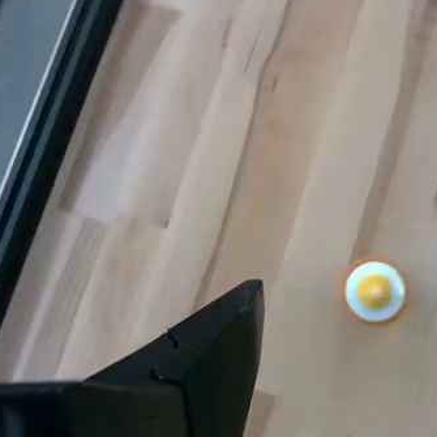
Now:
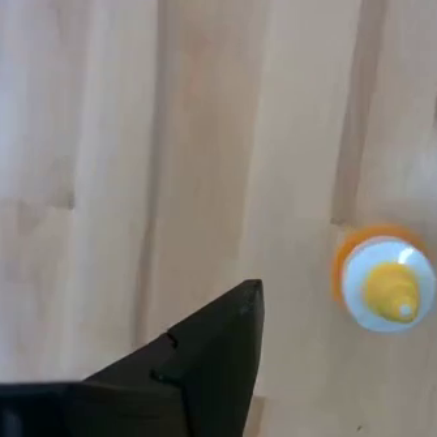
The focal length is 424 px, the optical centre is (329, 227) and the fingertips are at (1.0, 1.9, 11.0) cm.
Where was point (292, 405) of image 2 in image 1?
[296, 409]
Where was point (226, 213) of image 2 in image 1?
[274, 246]
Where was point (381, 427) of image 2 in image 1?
out of view
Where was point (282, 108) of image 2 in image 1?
[326, 178]
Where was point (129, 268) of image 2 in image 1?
[195, 278]
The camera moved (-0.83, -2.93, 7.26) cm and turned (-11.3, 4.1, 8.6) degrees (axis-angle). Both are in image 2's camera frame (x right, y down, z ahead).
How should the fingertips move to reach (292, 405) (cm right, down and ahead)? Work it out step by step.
Match in image 1: (296, 409)
Lens distortion: small
Without the rotation = (296, 409) rotated by (11.3, -4.1, -8.6) degrees = (288, 322)
Parallax in y = 322 − 405 = -83 px
Pixels from centre = 322 − 227 = 95 px
Depth = (focal length × move down − pixels from centre × move ahead) / parallax = (424 × (-2.93) − 95 × 7.26) / (-83) = (-1242.32 − 689.7) / (-83) = -1932.02 / (-83) = 23.3 cm
Right of the camera = (x − centre x) × depth / focal length = (292 − 329) × 23.3 / 424 = -2.0 cm
Down from the camera = (y − centre y) × depth / focal length = (405 − 227) × 23.3 / 424 = 9.8 cm
Offset = (right, down, depth) − fingertips = (-2.0, 9.8, 23.3) − (1.0, 1.9, 11.0) = (-3.0, 7.9, 12.3) cm
Between the fingers? no
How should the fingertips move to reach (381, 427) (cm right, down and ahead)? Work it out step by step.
Match in image 1: out of view, so can't triangulate
Depth by eye ≈ 22.3 cm
Right of the camera = (x − centre x) × depth / focal length = (381 − 329) × 22.3 / 424 = 2.7 cm
Down from the camera = (y − centre y) × depth / focal length = (427 − 227) × 22.3 / 424 = 10.5 cm
Offset = (right, down, depth) − fingertips = (2.7, 10.5, 22.3) − (1.0, 1.9, 11.0) = (1.7, 8.6, 11.3) cm
Between the fingers? no
